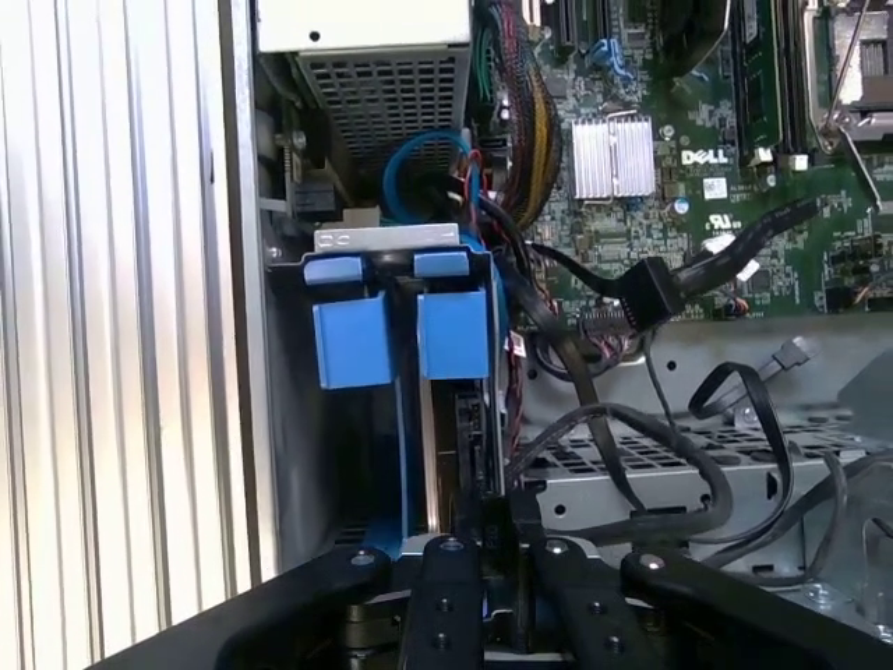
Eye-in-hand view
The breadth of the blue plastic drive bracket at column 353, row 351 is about 2.1 cm.
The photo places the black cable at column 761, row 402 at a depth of 23.6 cm.
